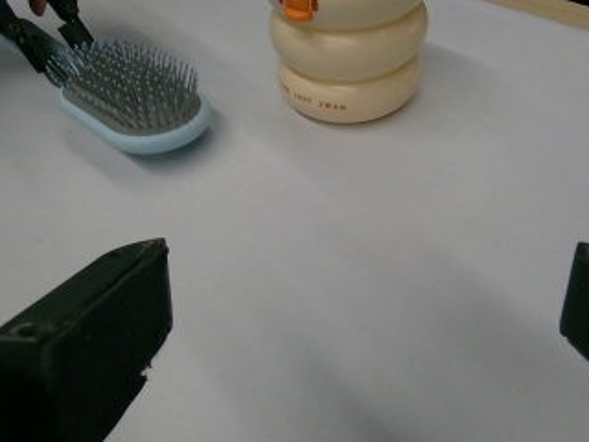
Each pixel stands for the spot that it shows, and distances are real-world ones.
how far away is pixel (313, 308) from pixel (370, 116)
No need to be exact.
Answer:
Around 0.14 m.
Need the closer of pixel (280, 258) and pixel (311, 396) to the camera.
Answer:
Pixel (311, 396).
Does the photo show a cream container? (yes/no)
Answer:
Yes.
